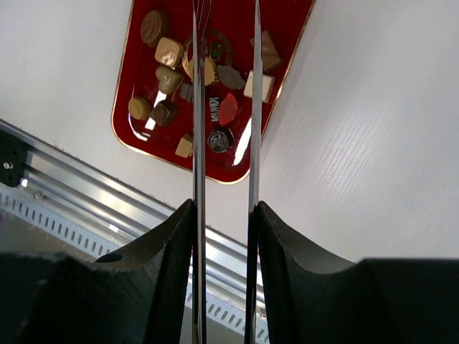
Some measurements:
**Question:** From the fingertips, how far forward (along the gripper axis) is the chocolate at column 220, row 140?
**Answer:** 13.6 centimeters

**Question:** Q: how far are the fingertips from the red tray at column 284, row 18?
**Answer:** 20.9 centimeters

